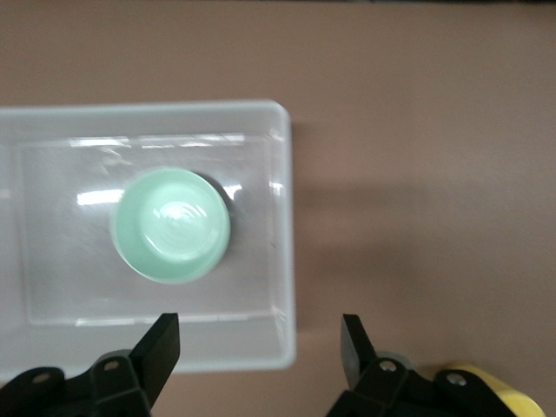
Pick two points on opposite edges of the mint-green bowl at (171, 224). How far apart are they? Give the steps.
Physical size ≈ 12.6 cm
Edges: (126, 191), (217, 262)
Size in pixels = √((217 - 126)² + (262 - 191)²) = 115 px
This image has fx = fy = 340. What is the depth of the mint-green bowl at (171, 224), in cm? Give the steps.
Distance from the camera = focal length × physical size / size in pixels = 340 × 12.6 / 115 = 37.3 cm
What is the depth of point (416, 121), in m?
0.40
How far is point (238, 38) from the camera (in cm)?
38.5
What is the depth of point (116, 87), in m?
0.38
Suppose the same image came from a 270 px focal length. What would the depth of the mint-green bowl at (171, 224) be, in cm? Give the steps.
Distance from the camera = focal length × physical size / size in pixels = 270 × 12.6 / 115 = 29.6 cm
